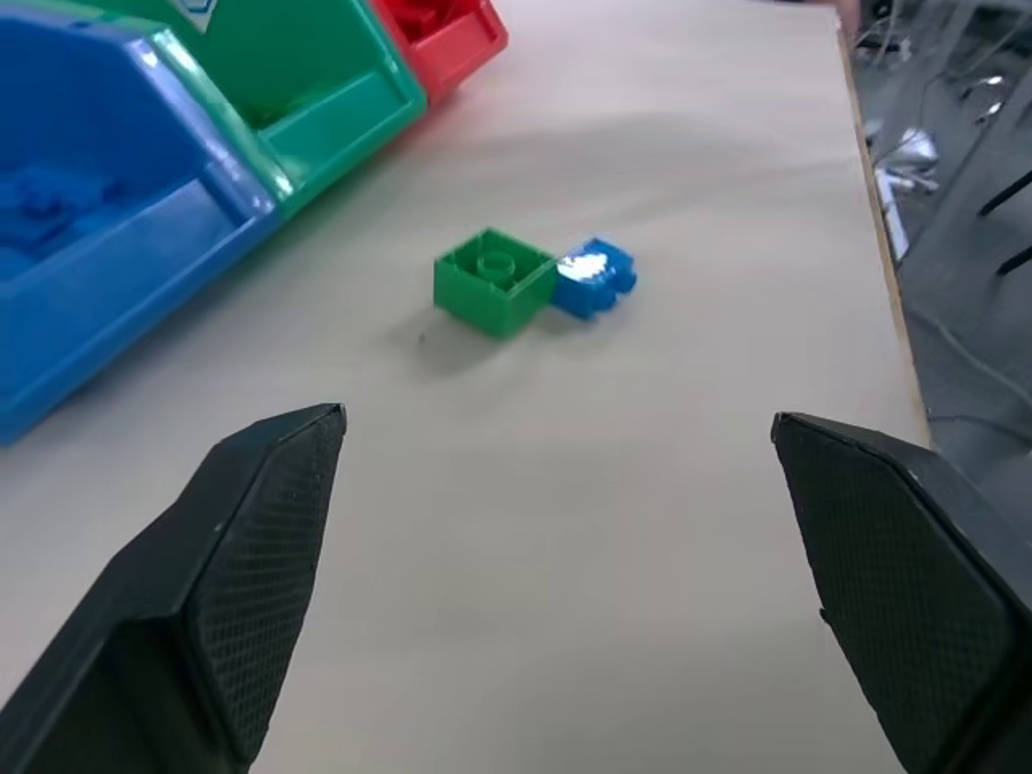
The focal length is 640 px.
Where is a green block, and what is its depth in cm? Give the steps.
Position in the image: (495, 281)
Edges: (439, 258), (545, 306)
Span in pixels = √((545 - 439)² + (306 - 258)²) = 116 px
Actual span ≈ 4.1 cm
Distance from the camera = focal length × actual span / span in pixels = 640 × 4.1 / 116 = 22.6 cm
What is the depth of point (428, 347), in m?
0.22
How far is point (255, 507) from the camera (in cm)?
6.7
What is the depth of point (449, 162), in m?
0.32
